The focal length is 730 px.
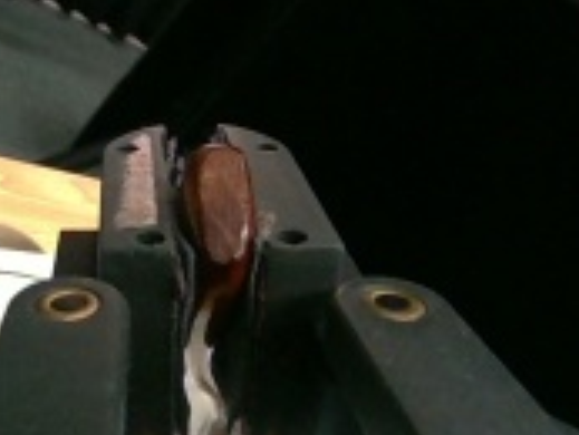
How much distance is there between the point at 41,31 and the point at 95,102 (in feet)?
1.092

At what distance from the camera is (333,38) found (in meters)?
1.356

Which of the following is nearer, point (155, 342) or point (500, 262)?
point (155, 342)

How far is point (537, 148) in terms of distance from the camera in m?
1.193

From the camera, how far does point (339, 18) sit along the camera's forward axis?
4.428ft

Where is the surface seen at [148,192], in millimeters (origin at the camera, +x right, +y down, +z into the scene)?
(-18, -3, 93)

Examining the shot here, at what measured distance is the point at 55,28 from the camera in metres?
2.278

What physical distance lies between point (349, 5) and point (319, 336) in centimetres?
132.4

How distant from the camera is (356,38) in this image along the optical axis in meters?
1.341

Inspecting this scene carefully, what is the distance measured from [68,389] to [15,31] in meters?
2.206

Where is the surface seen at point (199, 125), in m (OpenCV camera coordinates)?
(-0.180, -0.181, 1.428)

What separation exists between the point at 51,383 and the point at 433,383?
32mm

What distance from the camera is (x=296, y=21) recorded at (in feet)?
4.530

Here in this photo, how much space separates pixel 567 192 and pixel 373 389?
116.4 cm

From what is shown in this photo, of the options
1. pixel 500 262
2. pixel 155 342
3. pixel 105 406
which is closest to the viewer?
pixel 105 406

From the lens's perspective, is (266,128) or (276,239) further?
(266,128)

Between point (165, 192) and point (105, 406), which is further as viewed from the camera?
point (165, 192)

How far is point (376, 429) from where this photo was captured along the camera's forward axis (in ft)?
0.224

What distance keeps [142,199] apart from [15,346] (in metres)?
0.032

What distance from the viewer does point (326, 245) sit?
0.083 metres

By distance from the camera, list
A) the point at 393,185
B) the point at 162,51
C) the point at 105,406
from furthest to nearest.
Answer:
the point at 162,51 → the point at 393,185 → the point at 105,406

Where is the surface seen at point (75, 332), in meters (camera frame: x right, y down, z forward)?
(-0.020, 0.011, 0.066)

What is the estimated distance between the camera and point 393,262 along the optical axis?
125.9 cm
